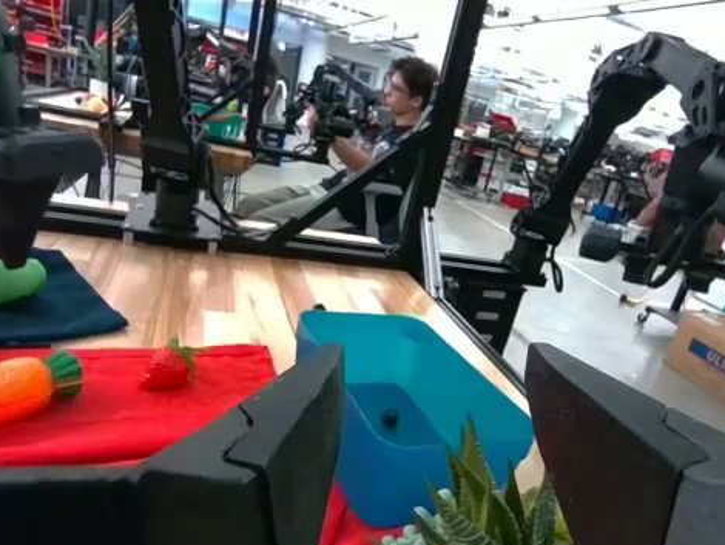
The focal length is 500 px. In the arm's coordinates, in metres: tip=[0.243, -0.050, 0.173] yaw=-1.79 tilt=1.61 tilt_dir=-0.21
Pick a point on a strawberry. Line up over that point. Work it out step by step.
Strawberry: pixel (168, 372)
Where the gripper would land: below the picture
Error right in the picture ≈ -0.159 m
Error up in the picture ≈ 0.257 m
Picture right, in the arm's axes = (cos(yaw), sin(yaw)) = (cos(-1.79), sin(-1.79)) = (-0.217, -0.976)
Picture up, in the arm's axes = (-sin(yaw), cos(yaw)) = (0.976, -0.217)
Move = error right × picture right + error up × picture up = -0.159 × (-0.217, -0.976) + 0.257 × (0.976, -0.217) = (0.285, 0.099) m
New position = tip + move = (0.243, -0.050) + (0.285, 0.099) = (0.528, 0.049) m
Distance to move = √(0.285² + 0.099²) = 0.302 m
Lined up already (within 0.02 m)? 0.302 ≥ 0.02, so no
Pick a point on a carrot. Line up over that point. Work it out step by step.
Carrot: pixel (3, 391)
Where the gripper would land: below the picture
Error right in the picture ≈ -0.229 m
Error up in the picture ≈ 0.178 m
Picture right, in the arm's axes = (cos(yaw), sin(yaw)) = (cos(-1.79), sin(-1.79)) = (-0.217, -0.976)
Picture up, in the arm's axes = (-sin(yaw), cos(yaw)) = (0.976, -0.217)
Move = error right × picture right + error up × picture up = -0.229 × (-0.217, -0.976) + 0.178 × (0.976, -0.217) = (0.223, 0.185) m
New position = tip + move = (0.243, -0.050) + (0.223, 0.185) = (0.466, 0.135) m
Distance to move = √(0.223² + 0.185²) = 0.290 m
Lined up already (within 0.02 m)? 0.290 ≥ 0.02, so no
